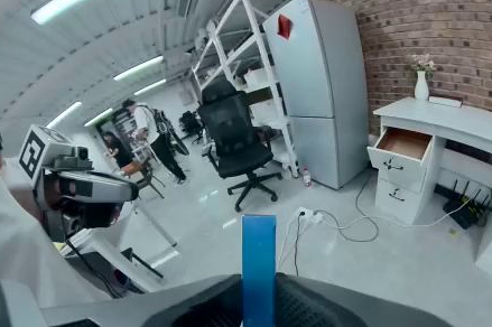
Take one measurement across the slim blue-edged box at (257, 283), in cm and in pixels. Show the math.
Physical size ≈ 2.0 cm
Edges: (242, 283), (274, 283)
Size in the image = 274 − 242 = 32 px
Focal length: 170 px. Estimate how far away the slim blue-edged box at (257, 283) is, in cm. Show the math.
Distance from the camera = focal length × physical size / size in the image = 170 × 2.0 / 32 = 10.6 cm
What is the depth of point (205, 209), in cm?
207.1
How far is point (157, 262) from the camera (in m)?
1.54
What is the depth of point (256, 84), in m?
1.74
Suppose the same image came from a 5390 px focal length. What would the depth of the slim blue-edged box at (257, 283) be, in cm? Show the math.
Distance from the camera = focal length × physical size / size in the image = 5390 × 2.0 / 32 = 336.9 cm
